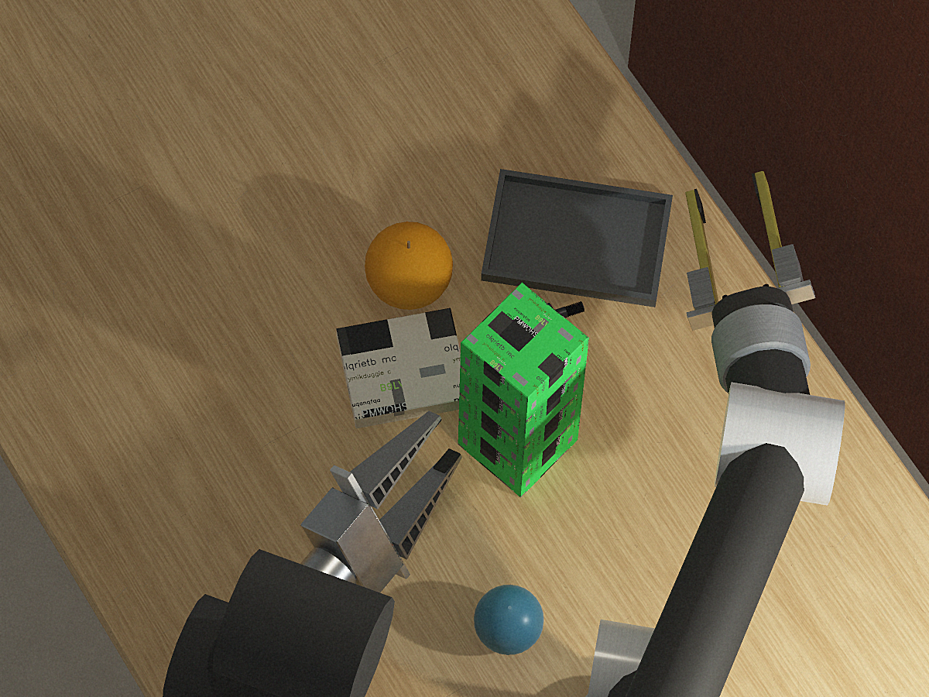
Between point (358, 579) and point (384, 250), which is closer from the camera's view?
point (358, 579)

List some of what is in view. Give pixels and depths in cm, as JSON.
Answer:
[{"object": "tray", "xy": [577, 238], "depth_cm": 282.9}, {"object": "ball", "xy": [509, 619], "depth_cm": 262.6}]

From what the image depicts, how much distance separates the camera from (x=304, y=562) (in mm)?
2552

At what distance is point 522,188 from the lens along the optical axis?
112.14 inches

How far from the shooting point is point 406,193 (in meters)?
2.85

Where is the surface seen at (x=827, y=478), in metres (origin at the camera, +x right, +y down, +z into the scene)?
(0.281, 0.100, 2.538)

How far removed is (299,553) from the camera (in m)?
2.71

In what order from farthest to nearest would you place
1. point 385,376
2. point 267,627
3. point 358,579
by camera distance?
point 385,376 > point 358,579 > point 267,627

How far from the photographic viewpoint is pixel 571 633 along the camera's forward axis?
268.0cm

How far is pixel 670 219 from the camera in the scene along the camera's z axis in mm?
2841

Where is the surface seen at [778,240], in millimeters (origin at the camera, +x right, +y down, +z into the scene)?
(257, -88, 2684)

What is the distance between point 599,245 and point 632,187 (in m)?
0.07

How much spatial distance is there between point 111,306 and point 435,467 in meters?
0.35

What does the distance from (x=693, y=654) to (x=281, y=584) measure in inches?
13.42

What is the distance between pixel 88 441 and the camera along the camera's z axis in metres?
2.75

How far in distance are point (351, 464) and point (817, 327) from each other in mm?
1177

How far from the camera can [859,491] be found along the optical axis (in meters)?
2.74

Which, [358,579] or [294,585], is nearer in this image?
[294,585]
